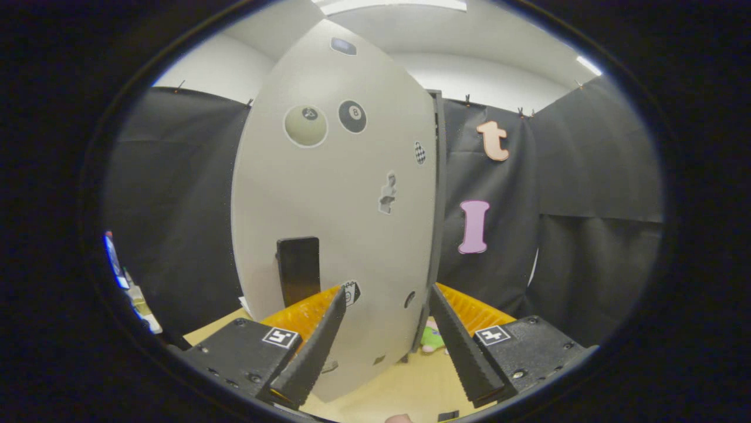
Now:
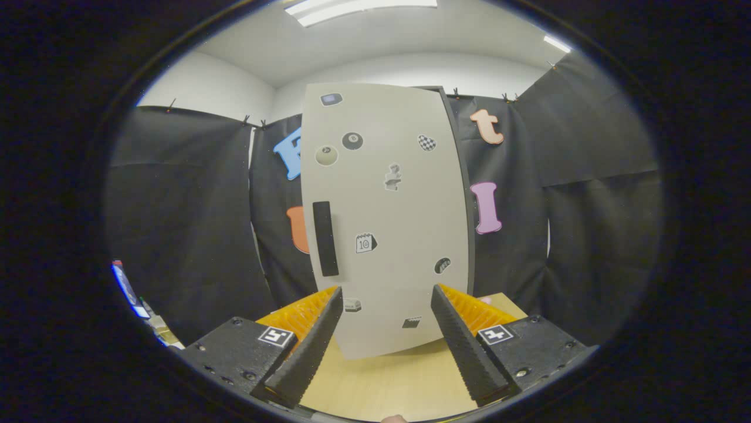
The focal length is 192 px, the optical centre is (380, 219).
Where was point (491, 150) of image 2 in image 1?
[492, 166]
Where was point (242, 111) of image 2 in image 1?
[247, 94]
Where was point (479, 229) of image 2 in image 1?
[461, 248]
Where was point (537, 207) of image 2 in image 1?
[528, 234]
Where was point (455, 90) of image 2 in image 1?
[467, 97]
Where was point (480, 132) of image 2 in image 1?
[484, 145]
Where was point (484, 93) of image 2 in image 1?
[498, 104]
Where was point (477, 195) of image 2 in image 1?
[466, 212]
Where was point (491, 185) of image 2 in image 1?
[484, 205]
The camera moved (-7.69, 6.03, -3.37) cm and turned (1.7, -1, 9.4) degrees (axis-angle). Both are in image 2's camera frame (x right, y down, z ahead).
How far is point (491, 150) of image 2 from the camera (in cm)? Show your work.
Match in image 1: (492, 166)
Lens distortion: too large to triangulate
Estimated depth ~ 89.8 cm
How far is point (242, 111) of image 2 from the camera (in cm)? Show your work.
Match in image 1: (247, 94)
Lens distortion: too large to triangulate
Estimated depth ~ 91.8 cm
